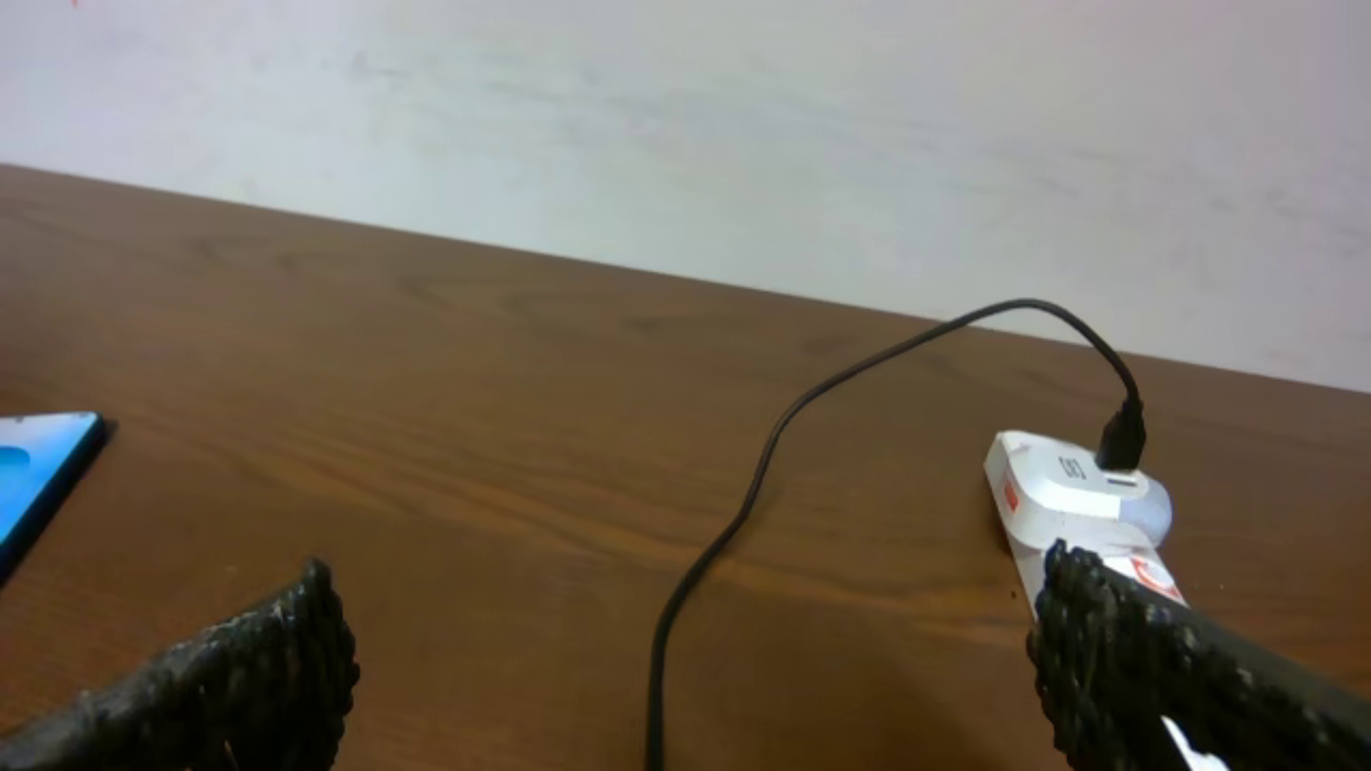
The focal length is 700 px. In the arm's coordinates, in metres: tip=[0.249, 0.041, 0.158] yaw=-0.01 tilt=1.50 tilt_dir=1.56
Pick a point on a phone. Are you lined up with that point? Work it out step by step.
Phone: pixel (50, 442)
Spot straight below the gripper: below the picture
Error right in the picture ≈ -0.308 m
Error up in the picture ≈ 0.219 m
Picture right, in the arm's axes = (cos(yaw), sin(yaw)) = (cos(-0.01), sin(-0.01)) = (1.000, -0.010)
Picture up, in the arm's axes = (-sin(yaw), cos(yaw)) = (0.010, 1.000)
Move = error right · picture right + error up · picture up = -0.308 · (1.000, -0.010) + 0.219 · (0.010, 1.000) = (-0.306, 0.222) m
Target = tip + move = (0.249, 0.041) + (-0.306, 0.222) = (-0.057, 0.263) m
Length of the move = √((-0.306)² + 0.222²) = 0.378 m
Lined up (within 0.02 m)? 0.378 ≥ 0.02, so no
